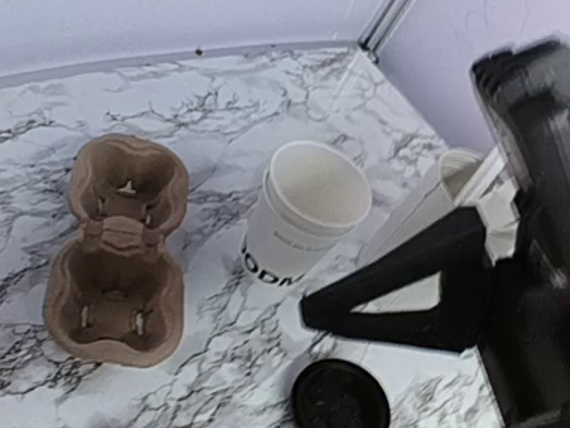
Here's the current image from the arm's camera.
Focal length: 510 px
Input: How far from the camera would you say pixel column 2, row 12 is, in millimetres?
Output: 456
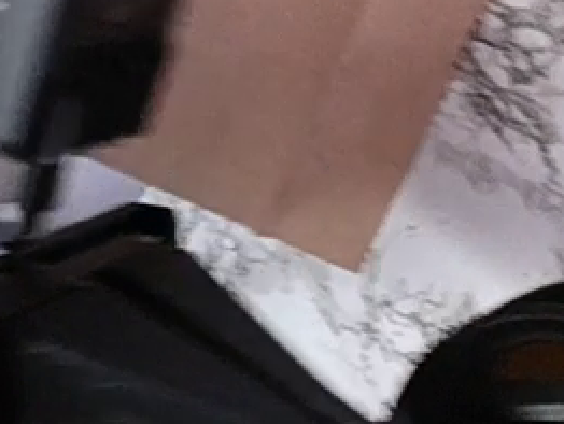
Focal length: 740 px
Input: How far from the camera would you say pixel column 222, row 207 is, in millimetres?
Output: 317
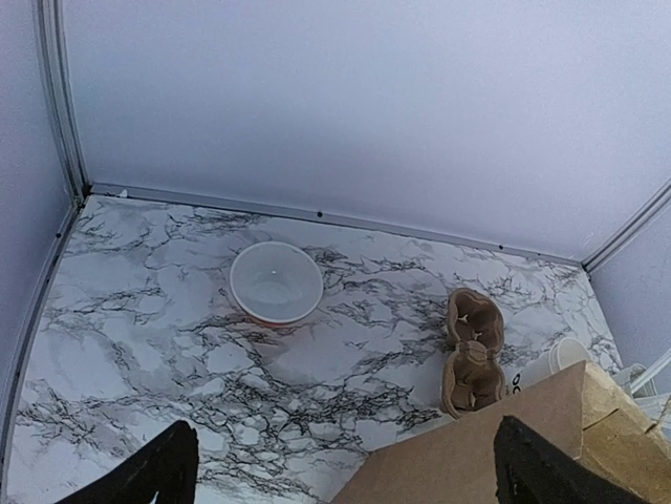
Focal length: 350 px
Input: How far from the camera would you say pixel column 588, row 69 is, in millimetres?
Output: 399
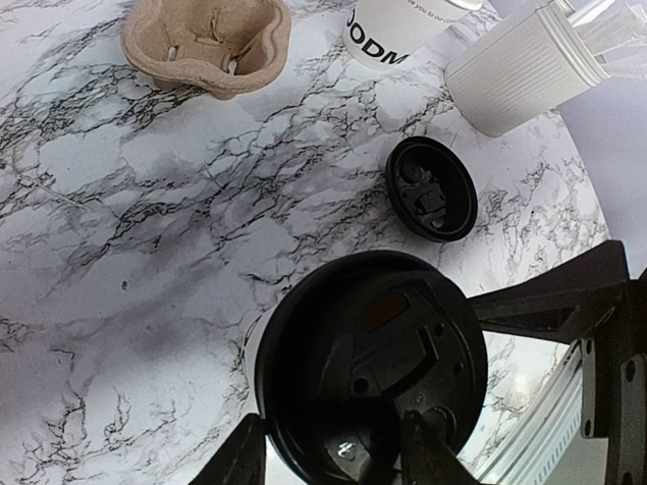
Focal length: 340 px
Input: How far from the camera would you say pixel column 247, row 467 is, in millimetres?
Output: 71
